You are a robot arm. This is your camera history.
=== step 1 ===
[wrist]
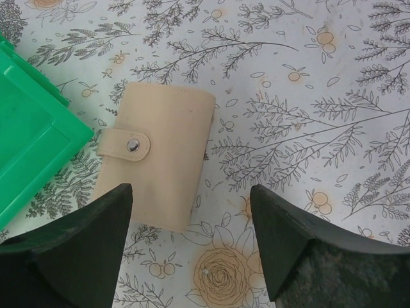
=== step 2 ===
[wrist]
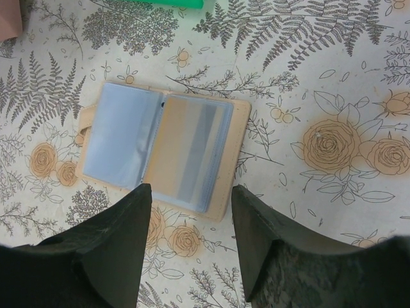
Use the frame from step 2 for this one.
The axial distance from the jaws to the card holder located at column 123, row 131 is 10 cm.
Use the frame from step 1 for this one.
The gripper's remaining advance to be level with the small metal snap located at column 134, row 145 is 5 cm.
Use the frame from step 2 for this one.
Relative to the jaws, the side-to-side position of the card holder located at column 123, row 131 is 6 cm to the left.
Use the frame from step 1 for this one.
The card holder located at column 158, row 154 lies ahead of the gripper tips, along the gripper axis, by 5 cm.
